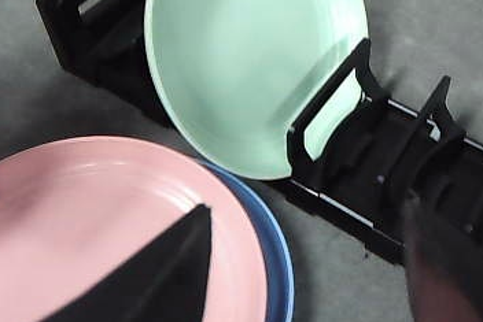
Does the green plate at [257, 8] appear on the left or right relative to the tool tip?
Left.
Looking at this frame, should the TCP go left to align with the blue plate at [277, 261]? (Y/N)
Y.
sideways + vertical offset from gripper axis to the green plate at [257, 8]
Left: 3.6 cm; down: 4.5 cm.
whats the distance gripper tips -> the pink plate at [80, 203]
Around 34.0 cm.
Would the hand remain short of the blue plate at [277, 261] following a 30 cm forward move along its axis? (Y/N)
N.
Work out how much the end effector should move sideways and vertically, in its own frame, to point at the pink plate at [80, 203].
Left: 15.3 cm; down: 16.2 cm.
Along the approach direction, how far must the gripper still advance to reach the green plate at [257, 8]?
Around 33.2 cm.
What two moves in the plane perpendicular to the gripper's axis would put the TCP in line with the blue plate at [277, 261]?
Left: 1.9 cm; down: 18.3 cm.
